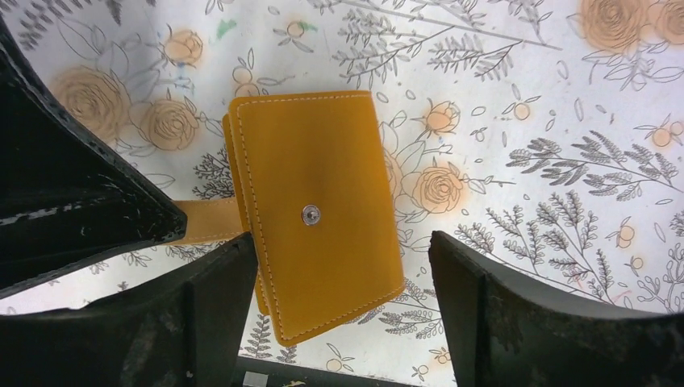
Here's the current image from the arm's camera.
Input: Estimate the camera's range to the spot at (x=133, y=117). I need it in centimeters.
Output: About 17.6 centimeters
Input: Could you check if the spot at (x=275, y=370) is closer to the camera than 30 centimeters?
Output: Yes
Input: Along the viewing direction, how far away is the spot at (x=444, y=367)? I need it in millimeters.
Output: About 203 millimeters
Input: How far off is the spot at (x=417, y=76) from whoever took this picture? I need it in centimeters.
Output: About 18.8 centimeters
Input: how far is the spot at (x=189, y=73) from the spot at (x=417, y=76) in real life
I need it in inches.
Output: About 4.7 inches
